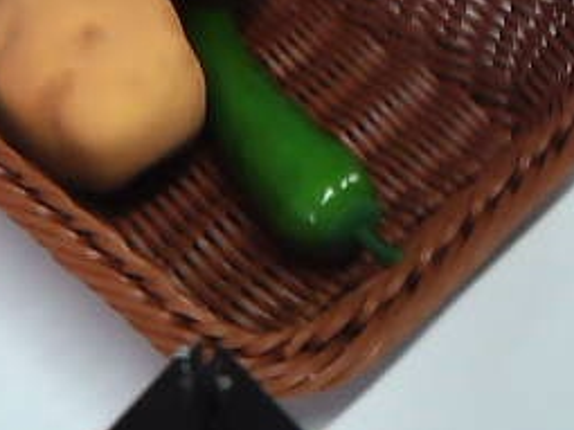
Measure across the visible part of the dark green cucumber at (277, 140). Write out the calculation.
Actual span ~ 3.0 cm
Edges: (235, 177), (308, 113)
Span in pixels = sqrt((308 - 235)**2 + (177 - 113)**2) = 97 px
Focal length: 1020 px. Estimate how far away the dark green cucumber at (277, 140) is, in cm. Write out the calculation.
Distance from the camera = focal length * actual span / span in pixels = 1020 * 3.0 / 97 = 31.5 cm
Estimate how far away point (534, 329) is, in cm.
31.4
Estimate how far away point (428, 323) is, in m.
0.32
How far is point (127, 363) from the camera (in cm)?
31.4
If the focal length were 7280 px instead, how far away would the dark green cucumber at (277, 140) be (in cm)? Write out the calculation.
Distance from the camera = focal length * actual span / span in pixels = 7280 * 3.0 / 97 = 225.2 cm
